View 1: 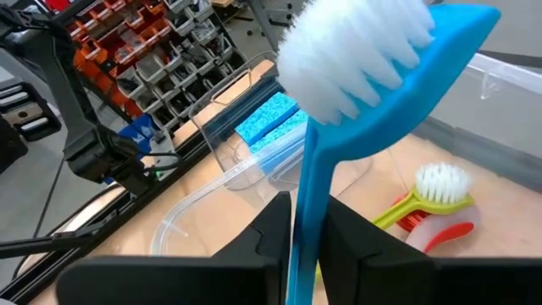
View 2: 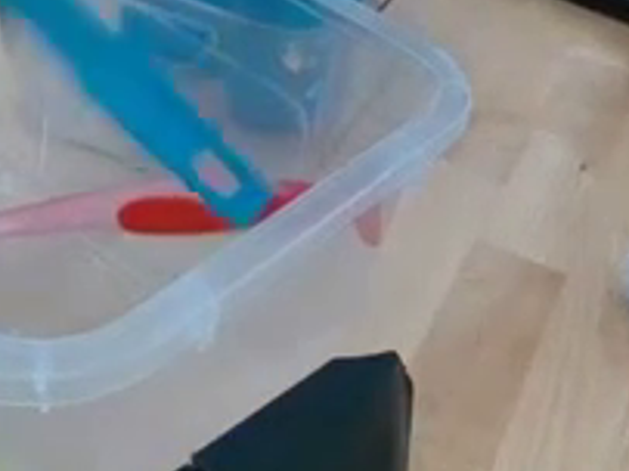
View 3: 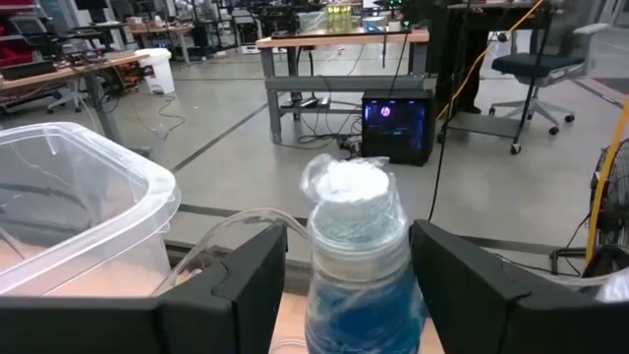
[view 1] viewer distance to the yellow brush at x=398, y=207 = 236 millimetres
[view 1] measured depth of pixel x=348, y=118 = 72 millimetres
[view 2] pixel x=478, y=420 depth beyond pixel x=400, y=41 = 68 millimetres
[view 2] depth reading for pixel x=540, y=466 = 395 millimetres
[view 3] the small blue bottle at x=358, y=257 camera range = 97 millimetres
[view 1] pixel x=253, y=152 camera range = 391 millimetres
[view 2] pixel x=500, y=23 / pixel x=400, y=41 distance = 336 millimetres
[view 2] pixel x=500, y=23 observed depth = 655 millimetres
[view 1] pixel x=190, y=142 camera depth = 541 millimetres
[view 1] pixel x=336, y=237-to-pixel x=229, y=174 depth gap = 269 millimetres
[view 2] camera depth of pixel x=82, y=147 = 505 millimetres
